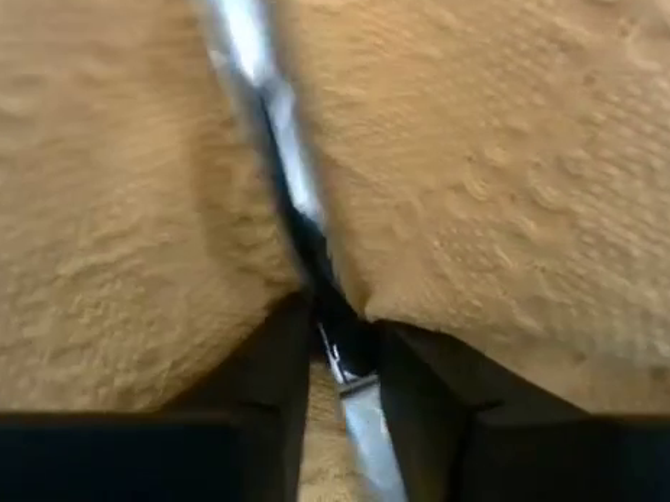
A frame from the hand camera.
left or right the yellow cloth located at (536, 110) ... right
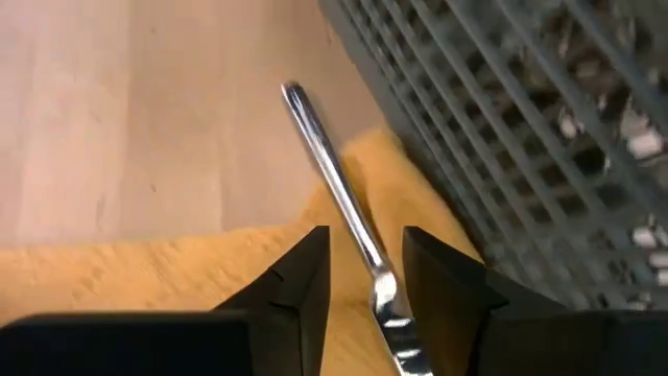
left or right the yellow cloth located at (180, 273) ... left
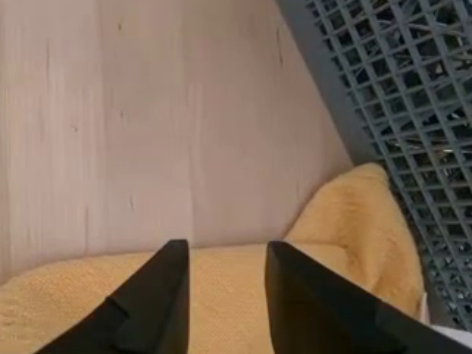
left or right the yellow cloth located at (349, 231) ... right
